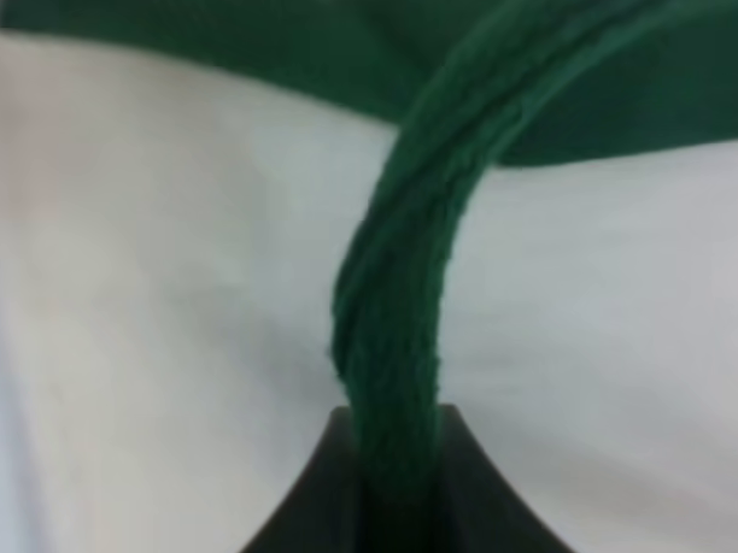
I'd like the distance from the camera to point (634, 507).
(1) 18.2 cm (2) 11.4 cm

1

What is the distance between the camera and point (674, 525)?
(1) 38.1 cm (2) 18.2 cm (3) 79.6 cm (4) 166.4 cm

2

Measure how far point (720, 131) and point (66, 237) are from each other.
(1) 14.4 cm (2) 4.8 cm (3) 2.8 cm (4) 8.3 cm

1

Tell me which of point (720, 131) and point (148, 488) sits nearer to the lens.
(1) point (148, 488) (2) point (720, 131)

2

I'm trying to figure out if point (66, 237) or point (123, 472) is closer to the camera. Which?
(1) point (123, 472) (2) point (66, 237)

2

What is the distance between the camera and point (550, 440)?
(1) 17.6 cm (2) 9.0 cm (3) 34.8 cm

1

